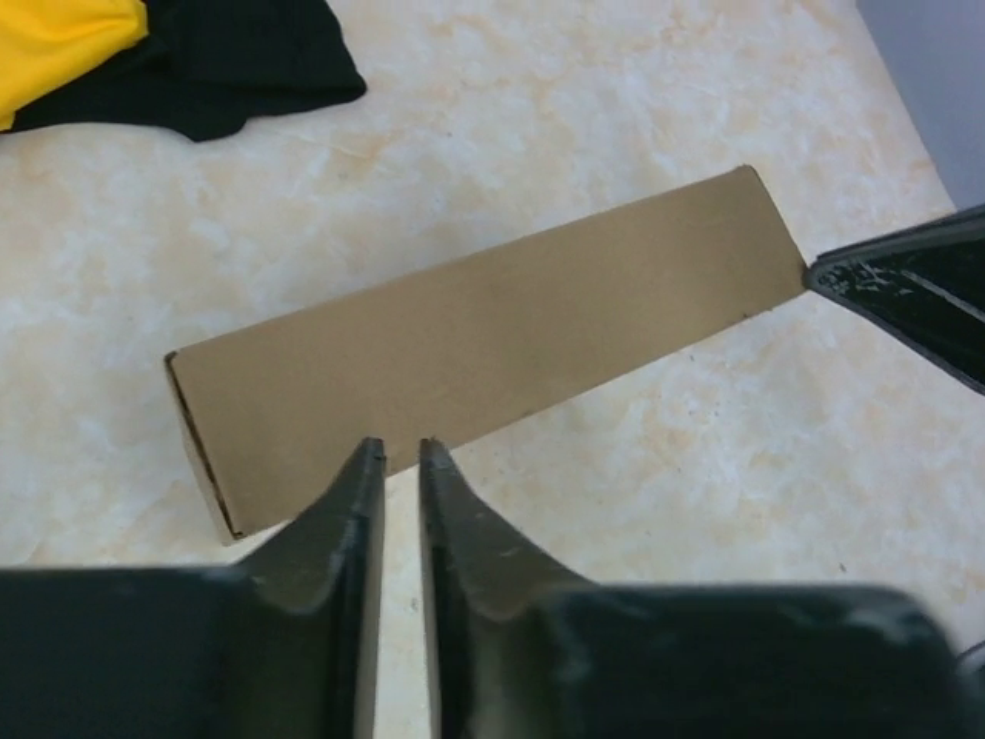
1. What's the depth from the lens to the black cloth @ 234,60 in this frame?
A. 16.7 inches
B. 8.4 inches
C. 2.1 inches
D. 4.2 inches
A
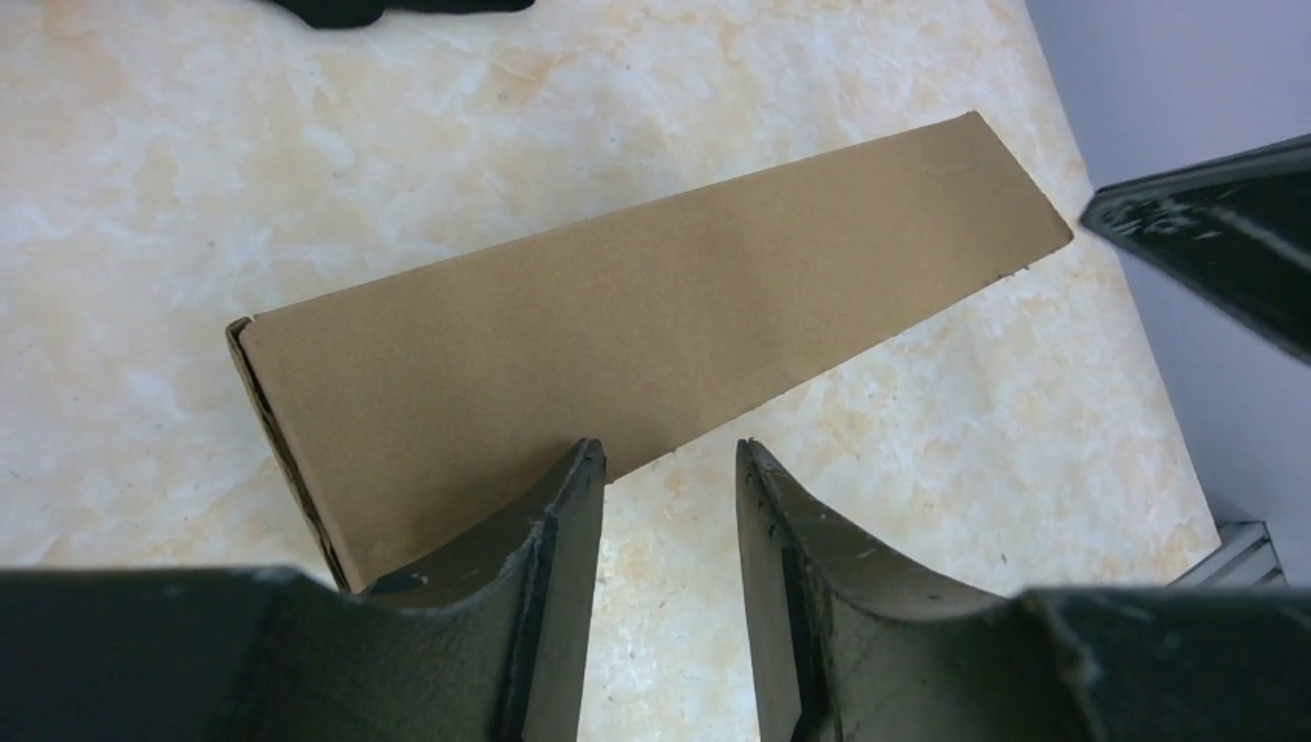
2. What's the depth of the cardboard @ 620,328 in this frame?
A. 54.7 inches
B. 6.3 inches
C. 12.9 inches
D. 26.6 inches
B
